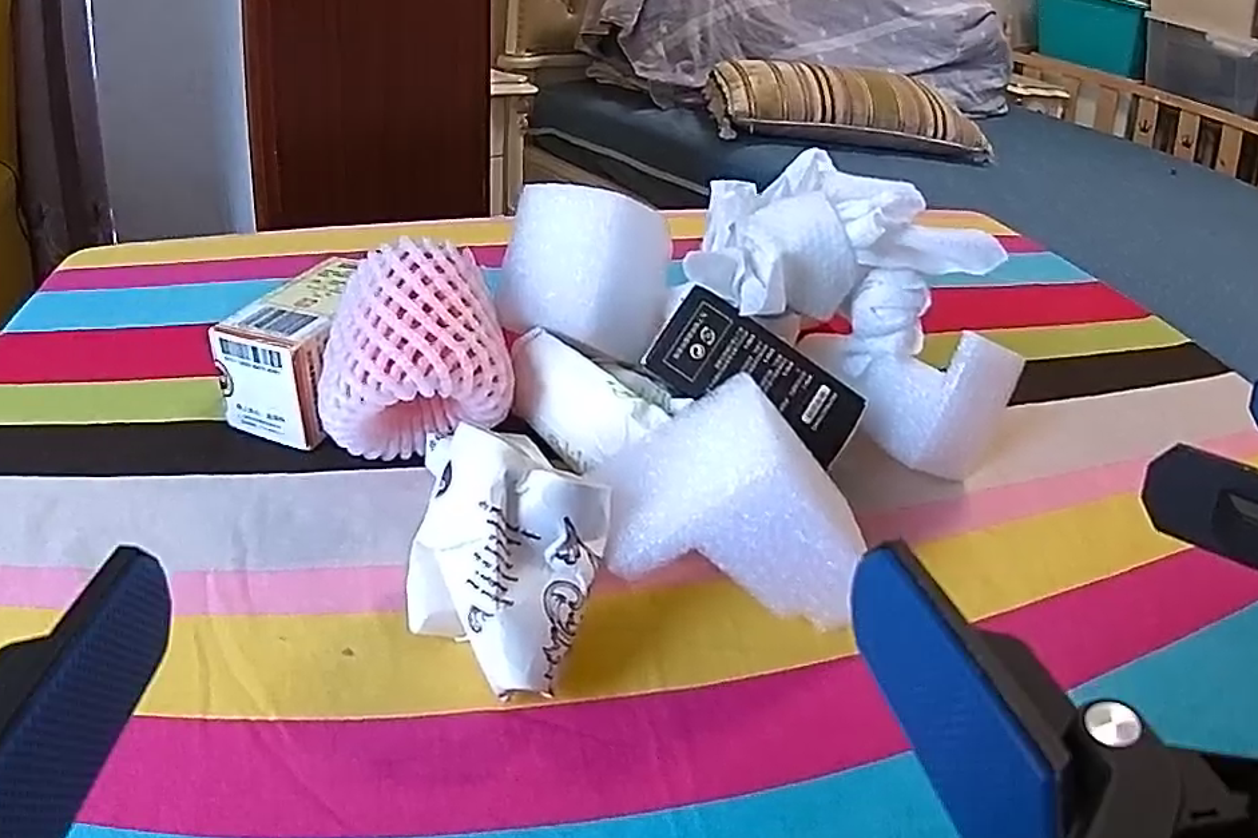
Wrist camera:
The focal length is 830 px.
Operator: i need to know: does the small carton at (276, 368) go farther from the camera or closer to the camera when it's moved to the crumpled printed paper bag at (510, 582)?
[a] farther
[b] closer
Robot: b
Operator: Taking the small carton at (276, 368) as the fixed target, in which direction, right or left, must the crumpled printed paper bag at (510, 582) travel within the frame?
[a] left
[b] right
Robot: a
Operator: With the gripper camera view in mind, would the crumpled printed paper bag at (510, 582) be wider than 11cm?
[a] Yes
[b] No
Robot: b
